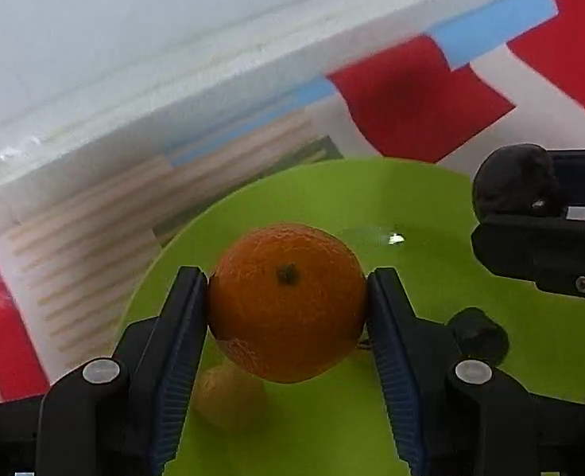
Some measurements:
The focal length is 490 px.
In this photo, of pixel 234,169 and pixel 10,133, the more distant one is pixel 234,169.
The depth of pixel 91,343 is 0.200 m.
Pixel 325,119 has a depth from the camera of 0.259 m.
Between pixel 265,17 and pixel 336,454, the one that lies farther from the camera is pixel 265,17.
